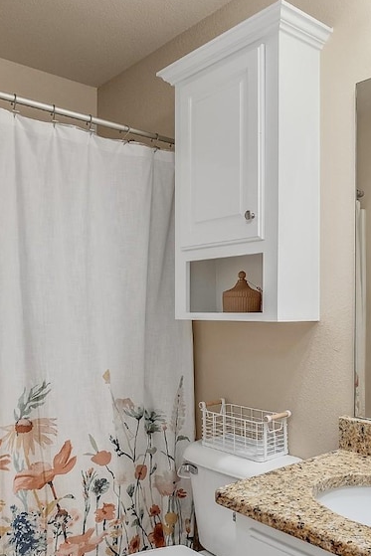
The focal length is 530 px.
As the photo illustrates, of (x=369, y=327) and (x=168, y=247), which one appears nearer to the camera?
(x=369, y=327)

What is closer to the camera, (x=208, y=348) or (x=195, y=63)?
(x=195, y=63)

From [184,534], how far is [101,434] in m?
0.61

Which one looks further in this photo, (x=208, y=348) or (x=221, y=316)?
(x=208, y=348)

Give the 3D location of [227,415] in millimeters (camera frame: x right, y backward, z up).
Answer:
(165, -2039, -544)

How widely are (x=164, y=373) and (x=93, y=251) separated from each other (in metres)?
0.57

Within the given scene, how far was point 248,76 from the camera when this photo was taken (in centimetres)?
167

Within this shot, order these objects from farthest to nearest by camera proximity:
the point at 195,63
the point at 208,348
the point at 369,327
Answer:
1. the point at 208,348
2. the point at 195,63
3. the point at 369,327

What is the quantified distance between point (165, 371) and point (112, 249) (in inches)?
21.2

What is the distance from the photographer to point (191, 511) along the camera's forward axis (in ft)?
7.05

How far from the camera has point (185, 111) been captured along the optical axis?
191cm

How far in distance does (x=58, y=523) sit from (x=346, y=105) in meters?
1.70

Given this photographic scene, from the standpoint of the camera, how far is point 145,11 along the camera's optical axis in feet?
7.05

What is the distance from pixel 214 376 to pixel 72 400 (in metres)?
0.59

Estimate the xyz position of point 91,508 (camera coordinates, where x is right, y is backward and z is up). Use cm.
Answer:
(-35, -190, -86)

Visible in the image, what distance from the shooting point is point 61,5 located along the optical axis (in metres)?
2.10

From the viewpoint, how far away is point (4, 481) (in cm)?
172

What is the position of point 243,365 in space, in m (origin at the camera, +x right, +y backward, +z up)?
(0.22, -2.00, -0.34)

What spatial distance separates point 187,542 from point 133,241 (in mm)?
1270

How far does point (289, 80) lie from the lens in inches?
64.5

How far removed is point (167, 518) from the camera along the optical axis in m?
2.09

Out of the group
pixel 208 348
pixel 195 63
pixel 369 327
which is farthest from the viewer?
pixel 208 348

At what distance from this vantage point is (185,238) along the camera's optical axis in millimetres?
1889
